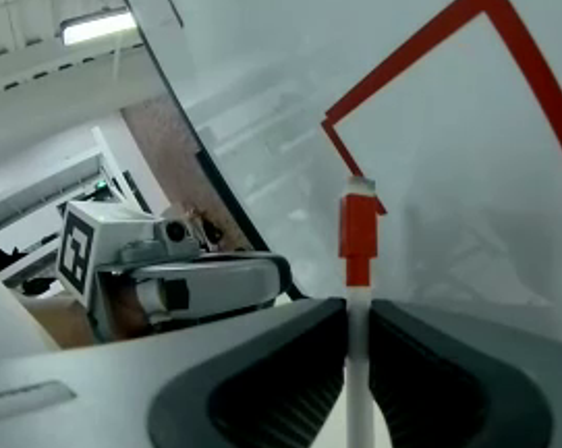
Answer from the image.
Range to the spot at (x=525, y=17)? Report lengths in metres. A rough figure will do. Approx. 0.07 m
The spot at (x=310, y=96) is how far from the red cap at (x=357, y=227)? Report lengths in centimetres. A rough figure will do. Approx. 12 cm
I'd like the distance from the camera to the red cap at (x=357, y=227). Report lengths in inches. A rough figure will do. Approx. 5 in
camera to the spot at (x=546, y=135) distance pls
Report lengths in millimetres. Approx. 89 mm
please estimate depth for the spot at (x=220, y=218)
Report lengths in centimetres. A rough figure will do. Approx. 478 cm
